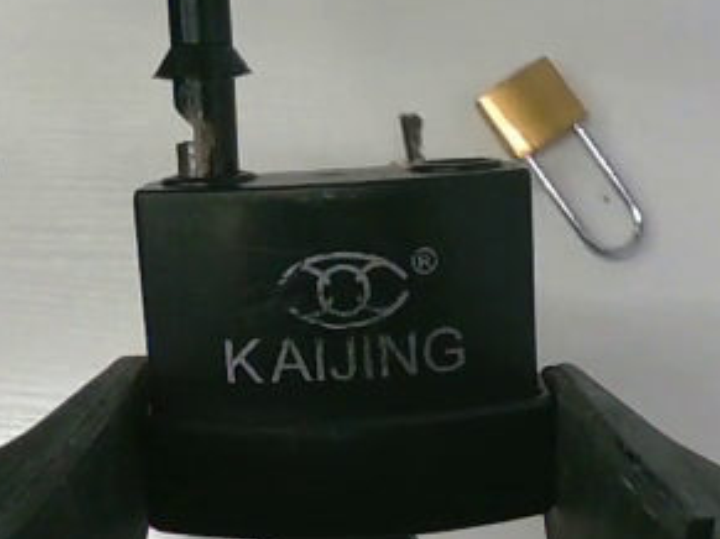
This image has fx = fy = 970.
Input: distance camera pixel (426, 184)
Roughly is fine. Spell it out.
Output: one hundred twenty-three millimetres
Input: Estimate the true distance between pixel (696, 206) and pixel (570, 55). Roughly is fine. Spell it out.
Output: sixty-nine millimetres
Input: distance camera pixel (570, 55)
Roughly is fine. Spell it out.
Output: three hundred forty-six millimetres
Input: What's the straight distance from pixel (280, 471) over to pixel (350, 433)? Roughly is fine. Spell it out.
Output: ten millimetres
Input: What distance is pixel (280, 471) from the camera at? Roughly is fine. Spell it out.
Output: one hundred twenty-six millimetres
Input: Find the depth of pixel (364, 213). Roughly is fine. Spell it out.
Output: one hundred twenty-two millimetres
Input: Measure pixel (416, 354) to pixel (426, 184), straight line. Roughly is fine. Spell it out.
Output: twenty-two millimetres
